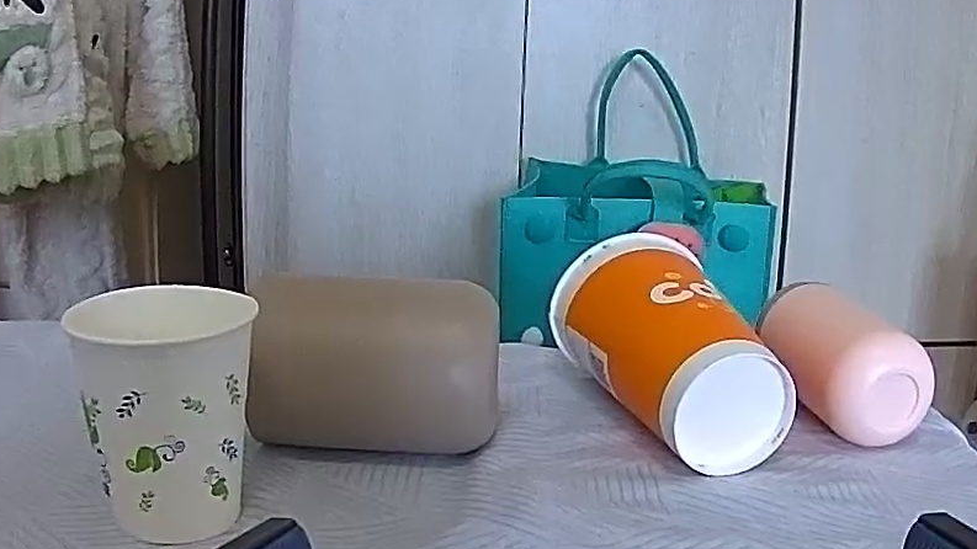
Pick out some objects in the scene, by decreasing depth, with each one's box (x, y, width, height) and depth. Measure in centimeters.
1. teal handbag: [498, 48, 278, 295]; 94.0 cm
2. orange paper cup: [549, 233, 247, 243]; 42.2 cm
3. pink bottle: [758, 283, 177, 164]; 41.1 cm
4. beige cylindrical container: [248, 274, 251, 180]; 35.8 cm
5. white paper cup: [62, 284, 197, 260]; 26.8 cm

